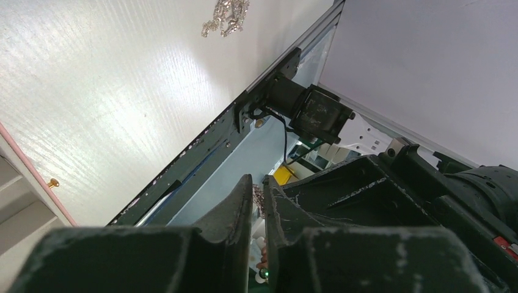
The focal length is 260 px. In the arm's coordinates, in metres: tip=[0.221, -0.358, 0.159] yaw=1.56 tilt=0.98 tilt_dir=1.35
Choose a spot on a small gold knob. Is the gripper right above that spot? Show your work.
Small gold knob: pixel (54, 183)
Where the gripper would land: (90, 73)
Offset right in the picture ≈ -0.074 m
Offset up in the picture ≈ -0.042 m
Picture right, in the arm's axes = (cos(yaw), sin(yaw)) = (cos(1.56), sin(1.56)) = (0.011, 1.000)
Picture up, in the arm's axes = (-sin(yaw), cos(yaw)) = (-1.000, 0.011)
Move = offset right * picture right + offset up * picture up = -0.074 * (0.011, 1.000) + (-0.042) * (-1.000, 0.011) = (0.041, -0.074) m
New position = tip + move = (0.221, -0.358) + (0.041, -0.074) = (0.262, -0.432) m
Distance to move = sqrt(0.041^2 + (-0.074)^2) = 0.085 m
Lined up (within 0.02 m)? 0.085 >= 0.02, so no
